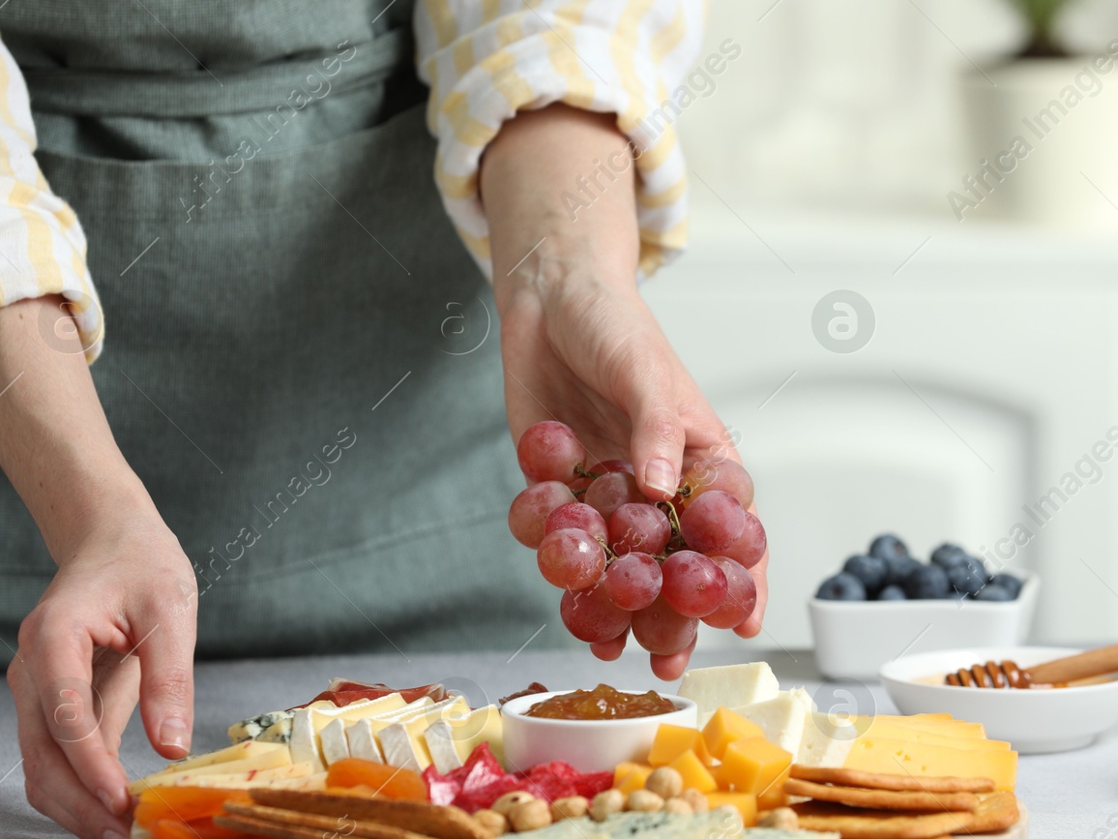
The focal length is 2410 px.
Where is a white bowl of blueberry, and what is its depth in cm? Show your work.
Pixel: (913, 606)
Opposite edges: (813, 621), (1037, 590)
Size in the image = √((1037 - 813)² + (621 - 590)²) = 226 px
Actual size ≈ 10.1 cm
Depth = focal length × actual size / size in the image = 2410 × 10.1 / 226 = 107.7 cm
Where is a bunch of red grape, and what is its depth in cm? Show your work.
Pixel: (637, 542)
Opposite edges: (523, 493), (755, 598)
Size in the image = √((755 - 523)² + (598 - 493)²) = 255 px
Actual size ≈ 9.1 cm
Depth = focal length × actual size / size in the image = 2410 × 9.1 / 255 = 86.0 cm
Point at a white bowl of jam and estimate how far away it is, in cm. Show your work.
Pixel: (588, 727)
Opposite edges: (504, 734), (697, 714)
Size in the image = √((697 - 504)² + (734 - 714)²) = 194 px
Actual size ≈ 6.7 cm
Depth = focal length × actual size / size in the image = 2410 × 6.7 / 194 = 83.2 cm
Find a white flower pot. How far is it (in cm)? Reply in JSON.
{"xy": [1063, 136], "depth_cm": 163.4}
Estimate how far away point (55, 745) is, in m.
0.84
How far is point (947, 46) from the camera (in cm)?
179.3
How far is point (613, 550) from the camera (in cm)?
85.2
